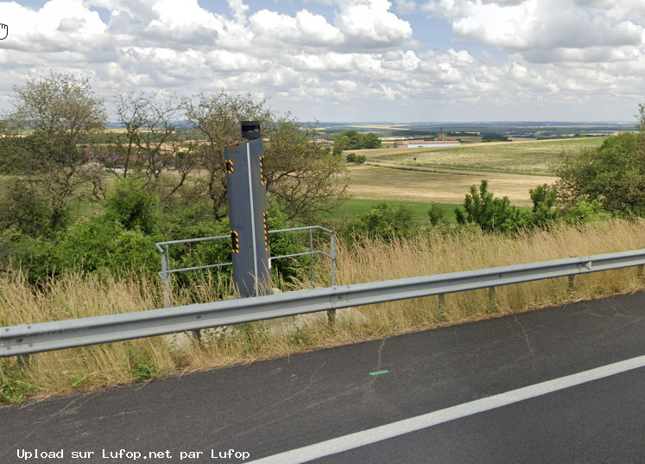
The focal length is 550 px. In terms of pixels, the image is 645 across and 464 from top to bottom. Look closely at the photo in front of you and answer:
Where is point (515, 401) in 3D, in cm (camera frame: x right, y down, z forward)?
(141, 124, 405)

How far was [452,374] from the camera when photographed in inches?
179

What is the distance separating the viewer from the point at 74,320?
443 centimetres

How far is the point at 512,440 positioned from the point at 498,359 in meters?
1.39

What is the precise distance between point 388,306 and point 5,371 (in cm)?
361

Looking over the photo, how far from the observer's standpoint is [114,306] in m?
5.69

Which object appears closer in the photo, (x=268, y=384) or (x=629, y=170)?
(x=268, y=384)

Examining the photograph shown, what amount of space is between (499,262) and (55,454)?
19.1ft

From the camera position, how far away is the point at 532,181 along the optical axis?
67.4m

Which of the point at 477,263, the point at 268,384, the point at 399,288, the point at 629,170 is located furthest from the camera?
the point at 629,170

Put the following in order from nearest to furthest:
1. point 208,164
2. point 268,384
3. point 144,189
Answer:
1. point 268,384
2. point 144,189
3. point 208,164

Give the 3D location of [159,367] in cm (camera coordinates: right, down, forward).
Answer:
(-137, 114, 466)

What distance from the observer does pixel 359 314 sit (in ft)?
18.6

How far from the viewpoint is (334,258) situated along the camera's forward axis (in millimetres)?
7191

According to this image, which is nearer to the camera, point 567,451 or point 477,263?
point 567,451

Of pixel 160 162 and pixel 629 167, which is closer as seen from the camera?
pixel 160 162

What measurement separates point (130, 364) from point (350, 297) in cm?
210

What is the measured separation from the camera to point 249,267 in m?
6.72

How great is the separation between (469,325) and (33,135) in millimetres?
17655

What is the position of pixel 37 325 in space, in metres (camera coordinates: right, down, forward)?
(-2.23, 0.73, 4.34)

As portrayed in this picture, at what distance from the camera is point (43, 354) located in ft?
15.6

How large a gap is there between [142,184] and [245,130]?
718cm

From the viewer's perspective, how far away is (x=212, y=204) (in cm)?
2131
